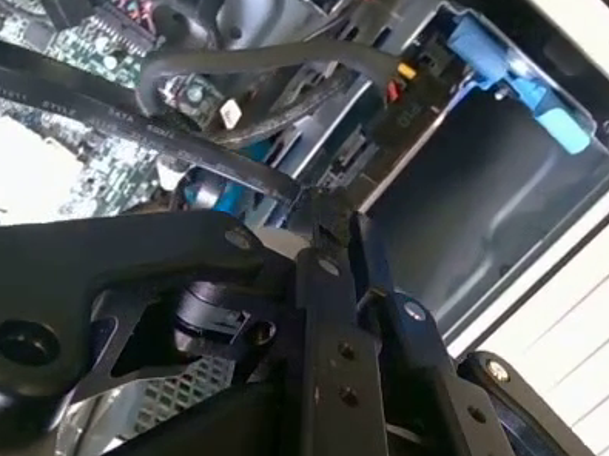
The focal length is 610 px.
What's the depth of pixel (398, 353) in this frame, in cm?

~10.9 cm

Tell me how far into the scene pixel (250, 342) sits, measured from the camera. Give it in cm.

~10.8 cm

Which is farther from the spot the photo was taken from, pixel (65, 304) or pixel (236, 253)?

pixel (236, 253)

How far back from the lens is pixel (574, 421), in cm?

~41.9 cm

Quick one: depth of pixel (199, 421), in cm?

~7.6 cm

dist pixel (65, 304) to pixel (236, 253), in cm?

~3.6 cm

